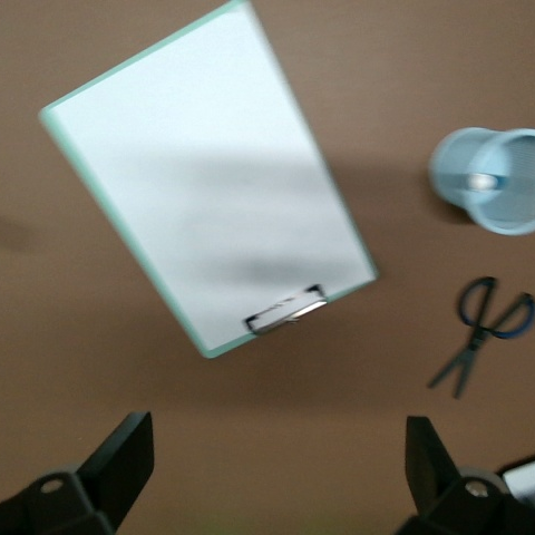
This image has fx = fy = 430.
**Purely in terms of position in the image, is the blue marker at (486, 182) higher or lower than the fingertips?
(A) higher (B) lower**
(A)

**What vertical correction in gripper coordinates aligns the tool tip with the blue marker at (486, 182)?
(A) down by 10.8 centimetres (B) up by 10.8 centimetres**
(B)

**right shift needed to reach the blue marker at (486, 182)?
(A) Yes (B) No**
(A)

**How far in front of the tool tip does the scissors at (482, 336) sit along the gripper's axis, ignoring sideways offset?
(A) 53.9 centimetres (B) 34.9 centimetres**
(B)

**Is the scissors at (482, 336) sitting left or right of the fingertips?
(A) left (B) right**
(B)

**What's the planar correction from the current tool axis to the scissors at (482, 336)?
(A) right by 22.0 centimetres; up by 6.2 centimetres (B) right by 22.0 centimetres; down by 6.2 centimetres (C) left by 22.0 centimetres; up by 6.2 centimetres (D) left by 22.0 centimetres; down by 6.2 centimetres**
(B)

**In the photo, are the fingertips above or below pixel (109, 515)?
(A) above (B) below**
(A)

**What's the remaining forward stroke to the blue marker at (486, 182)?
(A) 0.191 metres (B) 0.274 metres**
(A)

